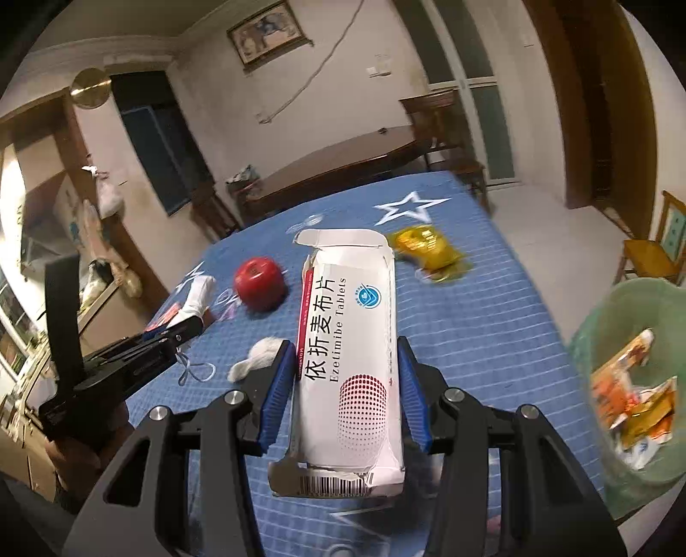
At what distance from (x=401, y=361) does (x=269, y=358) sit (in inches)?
7.05

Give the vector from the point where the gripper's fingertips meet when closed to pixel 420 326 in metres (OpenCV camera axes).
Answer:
(0.074, 0.007, 0.129)

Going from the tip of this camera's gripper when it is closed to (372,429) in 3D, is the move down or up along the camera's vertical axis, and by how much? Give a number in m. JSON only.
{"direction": "down", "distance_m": 0.022}

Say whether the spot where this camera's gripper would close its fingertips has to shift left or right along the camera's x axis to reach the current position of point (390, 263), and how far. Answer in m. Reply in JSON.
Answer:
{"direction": "right", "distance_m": 0.023}

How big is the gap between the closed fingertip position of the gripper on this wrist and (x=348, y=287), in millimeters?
35

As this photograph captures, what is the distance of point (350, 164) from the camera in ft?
3.18

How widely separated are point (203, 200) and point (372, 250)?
6.175 ft

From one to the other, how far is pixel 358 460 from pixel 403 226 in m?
0.39

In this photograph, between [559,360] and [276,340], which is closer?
[559,360]

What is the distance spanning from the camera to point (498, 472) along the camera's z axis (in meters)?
0.12

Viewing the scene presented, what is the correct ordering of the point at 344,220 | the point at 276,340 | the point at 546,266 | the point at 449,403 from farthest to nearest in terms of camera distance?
the point at 546,266 → the point at 344,220 → the point at 276,340 → the point at 449,403

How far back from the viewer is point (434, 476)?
0.14m

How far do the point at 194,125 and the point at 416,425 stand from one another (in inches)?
104.47

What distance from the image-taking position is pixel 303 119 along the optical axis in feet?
5.97

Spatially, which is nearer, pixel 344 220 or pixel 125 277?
pixel 344 220

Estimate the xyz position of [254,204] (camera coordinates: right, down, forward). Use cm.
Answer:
(-42.8, -36.6, 112.6)

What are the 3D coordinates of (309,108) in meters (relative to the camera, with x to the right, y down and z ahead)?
(-0.299, -1.400, 1.758)

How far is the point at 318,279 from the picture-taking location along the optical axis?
13.0cm

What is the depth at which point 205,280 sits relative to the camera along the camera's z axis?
0.23m

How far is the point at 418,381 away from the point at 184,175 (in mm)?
2284

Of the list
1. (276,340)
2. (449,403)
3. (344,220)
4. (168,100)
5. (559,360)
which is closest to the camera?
(449,403)

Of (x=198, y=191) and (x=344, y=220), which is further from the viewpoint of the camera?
(x=198, y=191)

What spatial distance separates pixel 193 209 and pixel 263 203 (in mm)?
950

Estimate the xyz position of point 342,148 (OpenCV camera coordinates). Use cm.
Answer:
(-2.3, -82.4, 146.6)

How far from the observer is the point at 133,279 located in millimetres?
1155

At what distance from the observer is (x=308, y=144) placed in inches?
76.83

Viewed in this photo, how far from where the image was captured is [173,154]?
159.0cm
